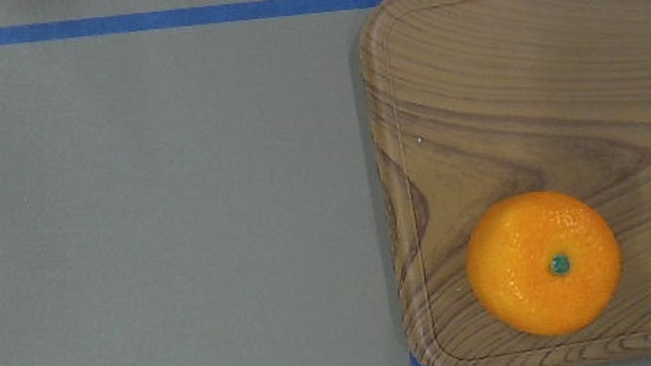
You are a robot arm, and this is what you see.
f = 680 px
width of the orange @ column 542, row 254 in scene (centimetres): 7.0
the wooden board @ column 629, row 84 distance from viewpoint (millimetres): 366
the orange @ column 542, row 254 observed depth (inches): 12.5
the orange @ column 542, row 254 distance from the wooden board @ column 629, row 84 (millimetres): 118
